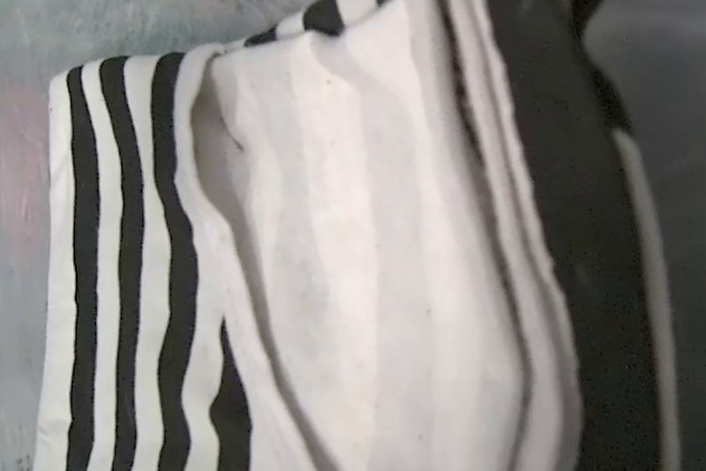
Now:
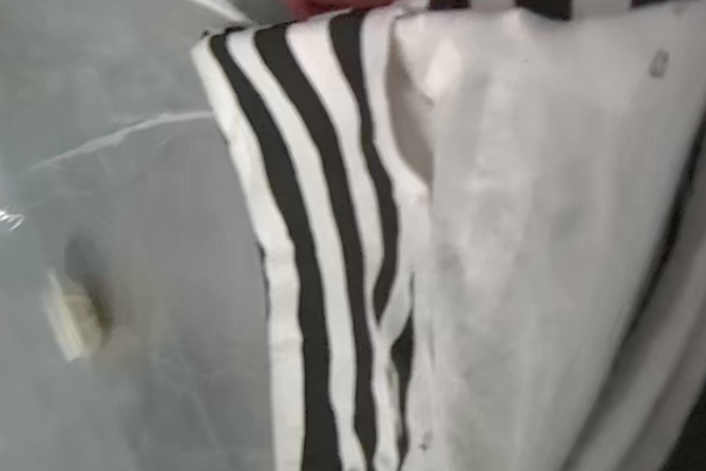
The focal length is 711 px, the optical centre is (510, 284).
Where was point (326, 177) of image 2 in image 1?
moved
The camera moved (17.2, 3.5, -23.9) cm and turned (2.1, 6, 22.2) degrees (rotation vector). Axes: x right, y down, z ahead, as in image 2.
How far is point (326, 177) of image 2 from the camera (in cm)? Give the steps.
In image 1: it moved, so can't triangulate
Depth by eye ≈ 19.9 cm
